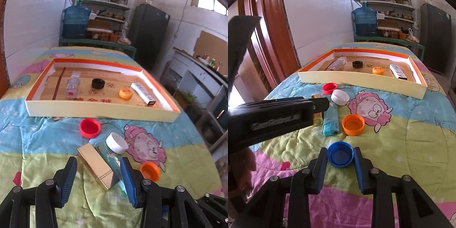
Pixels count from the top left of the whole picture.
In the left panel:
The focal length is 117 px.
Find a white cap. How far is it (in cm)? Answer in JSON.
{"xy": [116, 142], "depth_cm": 14.3}
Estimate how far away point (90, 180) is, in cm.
12.9
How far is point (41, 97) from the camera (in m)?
0.206
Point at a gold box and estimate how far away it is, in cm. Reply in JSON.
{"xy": [97, 168], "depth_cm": 12.5}
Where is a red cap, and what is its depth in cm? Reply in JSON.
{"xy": [89, 128], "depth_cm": 17.6}
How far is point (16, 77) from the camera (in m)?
0.260
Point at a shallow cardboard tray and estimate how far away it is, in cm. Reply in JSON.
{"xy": [101, 113], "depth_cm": 18.8}
